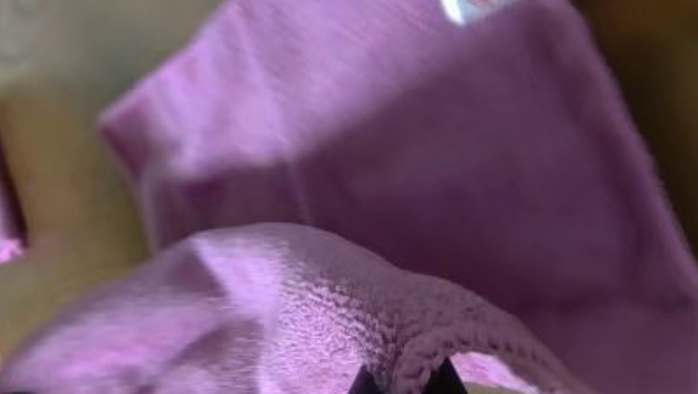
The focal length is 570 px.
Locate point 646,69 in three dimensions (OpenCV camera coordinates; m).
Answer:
(0.071, -0.031, 0.129)

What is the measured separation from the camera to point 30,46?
1.477 ft

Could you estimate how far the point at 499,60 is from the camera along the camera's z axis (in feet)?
0.505

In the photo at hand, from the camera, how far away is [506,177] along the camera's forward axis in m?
0.161

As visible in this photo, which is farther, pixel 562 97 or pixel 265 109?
pixel 265 109

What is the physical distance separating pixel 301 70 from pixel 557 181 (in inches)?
4.19

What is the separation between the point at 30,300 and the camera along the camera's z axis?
64.8 cm

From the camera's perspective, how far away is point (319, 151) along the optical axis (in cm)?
21.7

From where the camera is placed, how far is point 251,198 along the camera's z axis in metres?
0.258

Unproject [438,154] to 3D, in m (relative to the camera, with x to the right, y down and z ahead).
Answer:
(0.028, -0.013, 0.177)

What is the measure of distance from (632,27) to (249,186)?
0.173m

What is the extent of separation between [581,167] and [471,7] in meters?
0.054

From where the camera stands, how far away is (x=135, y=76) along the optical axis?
332mm

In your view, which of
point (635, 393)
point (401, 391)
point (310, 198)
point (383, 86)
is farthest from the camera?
point (310, 198)

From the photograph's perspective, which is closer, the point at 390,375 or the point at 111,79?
the point at 390,375

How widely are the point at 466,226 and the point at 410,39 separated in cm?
6.1

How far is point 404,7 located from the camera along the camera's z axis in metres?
0.173

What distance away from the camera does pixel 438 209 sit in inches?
7.17

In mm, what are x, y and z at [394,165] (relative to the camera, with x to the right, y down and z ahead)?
(16, -11, 192)

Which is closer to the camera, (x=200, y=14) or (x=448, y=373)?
(x=448, y=373)

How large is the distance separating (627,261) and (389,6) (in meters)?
0.103

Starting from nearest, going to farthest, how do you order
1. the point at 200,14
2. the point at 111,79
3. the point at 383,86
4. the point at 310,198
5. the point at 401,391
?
the point at 401,391
the point at 383,86
the point at 310,198
the point at 200,14
the point at 111,79
